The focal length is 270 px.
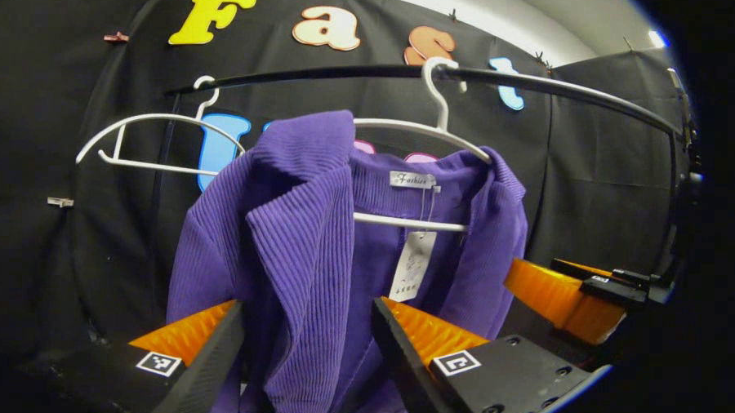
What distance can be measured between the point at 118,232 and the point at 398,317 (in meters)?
1.008

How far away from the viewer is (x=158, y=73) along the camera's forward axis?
0.572 m

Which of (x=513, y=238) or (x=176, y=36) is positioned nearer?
(x=513, y=238)

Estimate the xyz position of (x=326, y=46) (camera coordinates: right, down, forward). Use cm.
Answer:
(-10.8, -60.2, 70.9)

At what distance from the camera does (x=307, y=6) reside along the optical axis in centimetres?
68.6

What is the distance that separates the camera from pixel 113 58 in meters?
0.479

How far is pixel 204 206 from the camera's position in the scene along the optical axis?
161mm

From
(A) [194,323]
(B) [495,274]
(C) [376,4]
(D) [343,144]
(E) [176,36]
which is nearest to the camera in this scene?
(A) [194,323]

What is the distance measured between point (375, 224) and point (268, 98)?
65.4cm

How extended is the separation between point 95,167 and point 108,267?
44.7cm

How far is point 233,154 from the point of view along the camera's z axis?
677mm

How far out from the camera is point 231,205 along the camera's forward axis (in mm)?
172

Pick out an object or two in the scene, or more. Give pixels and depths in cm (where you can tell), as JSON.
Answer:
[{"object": "purple ribbed jacket", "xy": [309, 250], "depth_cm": 14.9}, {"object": "black rail", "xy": [563, 87]}, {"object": "white hanger", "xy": [442, 122]}]

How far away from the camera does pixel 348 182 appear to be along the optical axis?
0.175 m

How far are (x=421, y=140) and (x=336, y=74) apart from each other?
0.567 meters

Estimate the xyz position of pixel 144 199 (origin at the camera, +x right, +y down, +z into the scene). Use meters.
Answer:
(-0.730, -0.006, 0.633)

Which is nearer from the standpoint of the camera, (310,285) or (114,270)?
(310,285)

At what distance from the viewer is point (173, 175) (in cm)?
65.1
